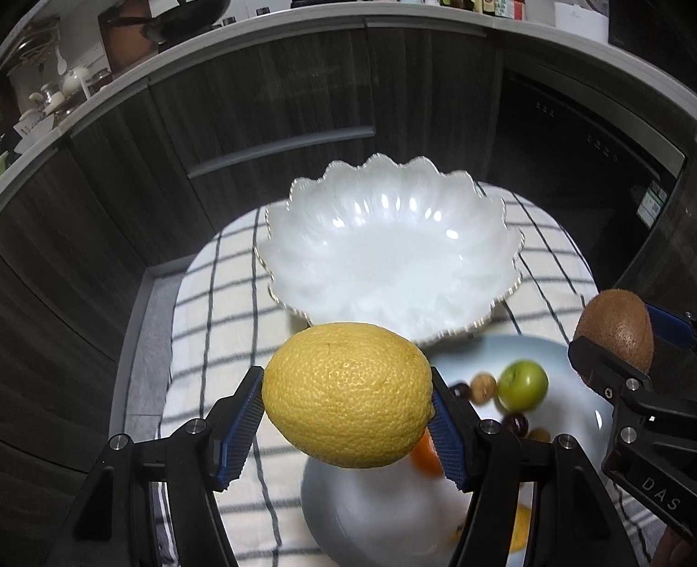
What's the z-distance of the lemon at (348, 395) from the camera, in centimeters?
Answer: approximately 7.4 cm
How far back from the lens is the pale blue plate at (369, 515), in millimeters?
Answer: approximately 175 mm
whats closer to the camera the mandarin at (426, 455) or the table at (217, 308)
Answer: the mandarin
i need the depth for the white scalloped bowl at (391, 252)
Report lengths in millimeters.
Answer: approximately 353 mm
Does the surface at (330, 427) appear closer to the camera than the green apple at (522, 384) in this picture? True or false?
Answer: true
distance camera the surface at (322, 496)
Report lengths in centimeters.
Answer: approximately 18.0 cm
